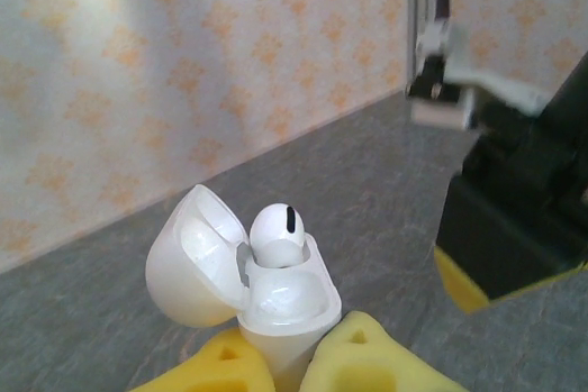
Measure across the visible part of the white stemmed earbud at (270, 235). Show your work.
Actual size ≈ 1.4 cm
Edges: (250, 235), (304, 235)
Apparent size = 304 - 250 = 54 px
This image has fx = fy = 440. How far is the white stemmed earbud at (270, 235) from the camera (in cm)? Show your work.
Depth = focal length * actual size / apparent size = 440 * 1.4 / 54 = 11.4 cm
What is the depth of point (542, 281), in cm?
17.3
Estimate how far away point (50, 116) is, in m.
0.545
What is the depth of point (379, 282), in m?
0.467
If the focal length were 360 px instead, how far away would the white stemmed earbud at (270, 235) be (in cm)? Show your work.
Depth = focal length * actual size / apparent size = 360 * 1.4 / 54 = 9.3 cm
